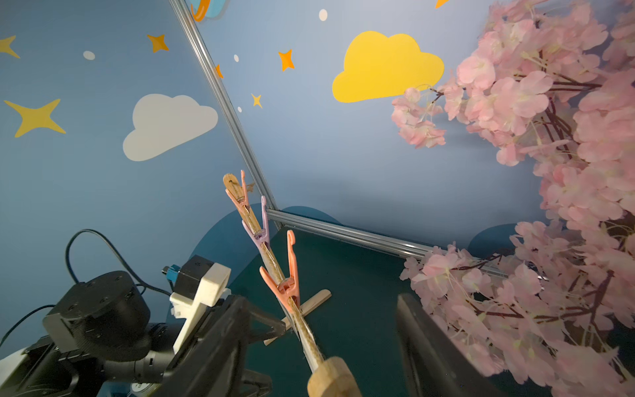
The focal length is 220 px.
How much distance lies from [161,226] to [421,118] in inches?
30.91

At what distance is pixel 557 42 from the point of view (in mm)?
264

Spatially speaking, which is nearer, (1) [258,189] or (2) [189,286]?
(2) [189,286]

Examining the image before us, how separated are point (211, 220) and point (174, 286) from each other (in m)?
0.600

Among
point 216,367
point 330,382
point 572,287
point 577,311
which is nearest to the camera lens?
point 216,367

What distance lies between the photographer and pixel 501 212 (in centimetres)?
49.1

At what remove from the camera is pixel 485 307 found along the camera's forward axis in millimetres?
236

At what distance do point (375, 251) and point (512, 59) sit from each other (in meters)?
0.624

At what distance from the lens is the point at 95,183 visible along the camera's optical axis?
584mm

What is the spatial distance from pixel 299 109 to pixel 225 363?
660 millimetres

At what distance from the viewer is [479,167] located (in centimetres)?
47.5

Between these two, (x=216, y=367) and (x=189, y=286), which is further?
(x=189, y=286)

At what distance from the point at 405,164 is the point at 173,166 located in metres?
0.714

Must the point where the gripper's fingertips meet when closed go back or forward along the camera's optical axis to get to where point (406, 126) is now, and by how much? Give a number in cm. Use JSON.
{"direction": "forward", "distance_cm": 19.7}

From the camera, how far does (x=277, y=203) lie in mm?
1003

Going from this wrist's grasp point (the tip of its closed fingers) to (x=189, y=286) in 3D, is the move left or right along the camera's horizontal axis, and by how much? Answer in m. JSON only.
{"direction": "left", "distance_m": 0.154}

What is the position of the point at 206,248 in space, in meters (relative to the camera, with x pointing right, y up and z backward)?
(-0.412, -0.216, -0.824)

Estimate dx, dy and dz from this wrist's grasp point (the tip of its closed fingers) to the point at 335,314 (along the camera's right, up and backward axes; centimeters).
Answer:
(5.1, -29.4, -54.6)

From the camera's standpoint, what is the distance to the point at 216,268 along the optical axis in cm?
26.9

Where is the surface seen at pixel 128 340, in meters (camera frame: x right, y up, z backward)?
(-0.218, -0.166, -0.255)

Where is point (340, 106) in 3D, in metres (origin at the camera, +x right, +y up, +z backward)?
(0.062, 0.201, -0.600)

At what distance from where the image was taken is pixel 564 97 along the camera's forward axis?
9.94 inches

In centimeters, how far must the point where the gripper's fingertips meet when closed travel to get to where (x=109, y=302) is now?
27.5

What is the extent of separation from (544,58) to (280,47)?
1.804 ft

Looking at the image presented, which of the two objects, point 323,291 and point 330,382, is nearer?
point 330,382

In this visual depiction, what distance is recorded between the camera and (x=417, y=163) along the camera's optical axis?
561 mm

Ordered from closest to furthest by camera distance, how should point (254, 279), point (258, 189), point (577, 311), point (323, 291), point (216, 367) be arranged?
1. point (216, 367)
2. point (577, 311)
3. point (323, 291)
4. point (254, 279)
5. point (258, 189)
